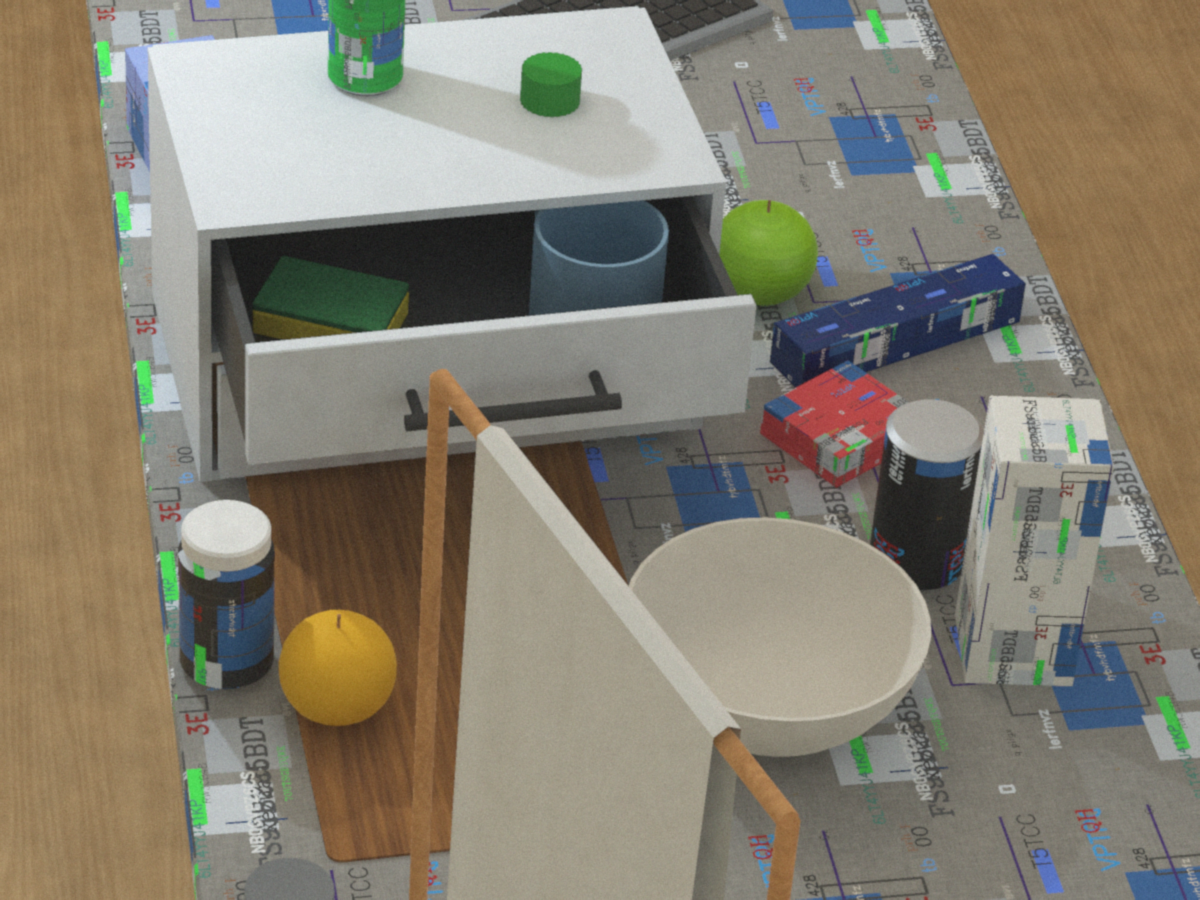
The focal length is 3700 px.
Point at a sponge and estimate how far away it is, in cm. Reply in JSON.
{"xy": [326, 302], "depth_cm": 251.3}
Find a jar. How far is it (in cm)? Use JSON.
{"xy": [226, 594], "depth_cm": 235.4}
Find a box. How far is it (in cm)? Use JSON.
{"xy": [1033, 540], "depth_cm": 238.4}
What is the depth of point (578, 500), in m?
2.583
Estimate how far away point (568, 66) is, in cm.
257.6
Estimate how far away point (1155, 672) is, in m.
2.481
